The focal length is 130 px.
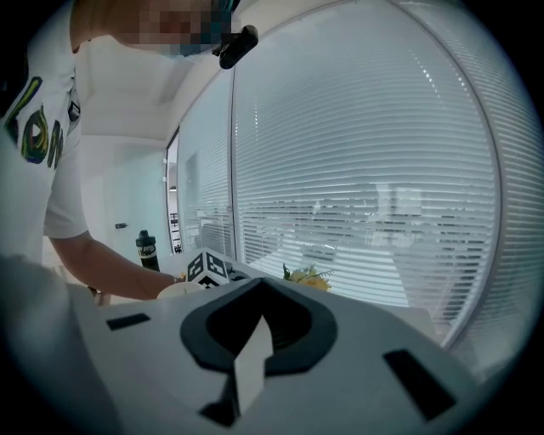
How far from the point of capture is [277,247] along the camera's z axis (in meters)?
0.564

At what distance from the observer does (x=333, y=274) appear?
41.8cm

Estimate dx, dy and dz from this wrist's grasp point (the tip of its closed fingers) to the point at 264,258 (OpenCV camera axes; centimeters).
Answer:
(-2.3, 16.2, 51.2)

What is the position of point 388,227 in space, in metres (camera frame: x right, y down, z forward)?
(0.351, 0.035, 0.302)

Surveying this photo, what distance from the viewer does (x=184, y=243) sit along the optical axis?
1.414 meters

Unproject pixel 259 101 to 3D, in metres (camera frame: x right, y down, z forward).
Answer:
(-0.058, -0.594, 0.539)

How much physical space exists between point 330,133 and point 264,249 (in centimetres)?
55.6

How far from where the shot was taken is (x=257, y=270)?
0.632 m

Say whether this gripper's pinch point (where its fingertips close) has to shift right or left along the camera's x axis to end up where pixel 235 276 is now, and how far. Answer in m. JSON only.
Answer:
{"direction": "left", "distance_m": 0.082}

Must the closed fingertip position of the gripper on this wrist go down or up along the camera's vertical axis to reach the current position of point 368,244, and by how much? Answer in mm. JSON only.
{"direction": "down", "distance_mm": 38}

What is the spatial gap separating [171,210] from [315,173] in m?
2.611

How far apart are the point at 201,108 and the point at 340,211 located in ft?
4.810

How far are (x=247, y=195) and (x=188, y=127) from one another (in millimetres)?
1280

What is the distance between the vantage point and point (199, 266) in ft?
0.733

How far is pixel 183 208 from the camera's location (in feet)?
4.306

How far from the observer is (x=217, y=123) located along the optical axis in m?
0.775

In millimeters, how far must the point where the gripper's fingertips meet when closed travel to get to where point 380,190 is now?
408

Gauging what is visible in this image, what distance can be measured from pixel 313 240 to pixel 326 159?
29.5 centimetres

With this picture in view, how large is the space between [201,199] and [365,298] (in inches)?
46.43

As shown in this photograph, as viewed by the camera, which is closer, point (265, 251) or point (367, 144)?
point (367, 144)

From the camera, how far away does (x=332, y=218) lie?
1.342 feet

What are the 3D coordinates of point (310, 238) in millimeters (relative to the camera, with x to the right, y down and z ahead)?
(149, 86, 465)

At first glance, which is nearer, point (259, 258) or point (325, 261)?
point (325, 261)

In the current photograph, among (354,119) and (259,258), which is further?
(259,258)

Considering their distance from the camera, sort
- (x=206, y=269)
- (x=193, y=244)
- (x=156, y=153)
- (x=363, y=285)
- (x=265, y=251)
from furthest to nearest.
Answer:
1. (x=156, y=153)
2. (x=193, y=244)
3. (x=265, y=251)
4. (x=363, y=285)
5. (x=206, y=269)

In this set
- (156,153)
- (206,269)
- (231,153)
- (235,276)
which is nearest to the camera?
(206,269)

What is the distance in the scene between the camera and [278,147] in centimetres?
50.9
